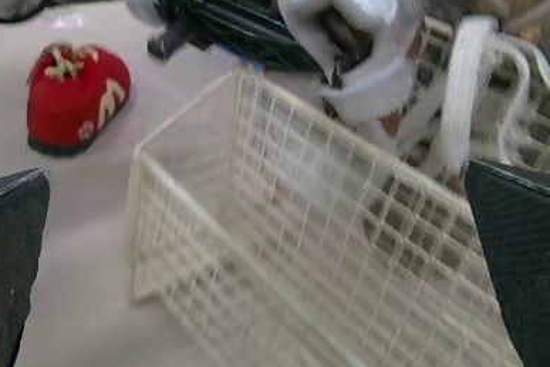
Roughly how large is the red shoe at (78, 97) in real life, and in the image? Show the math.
Physical size ≈ 8.7 cm
Endpoints: (76, 153), (81, 47)
Apparent size = √((81 − 76)² + (153 − 47)²) = 106 px
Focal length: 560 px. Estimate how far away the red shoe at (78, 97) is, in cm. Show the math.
Depth = focal length × physical size ÷ apparent size = 560 × 8.7 ÷ 106 = 46.0 cm
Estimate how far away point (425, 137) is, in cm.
27.2
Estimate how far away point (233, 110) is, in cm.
30.9
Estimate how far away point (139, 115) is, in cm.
49.7
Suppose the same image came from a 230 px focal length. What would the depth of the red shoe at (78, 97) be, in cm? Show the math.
Depth = focal length × physical size ÷ apparent size = 230 × 8.7 ÷ 106 = 18.9 cm
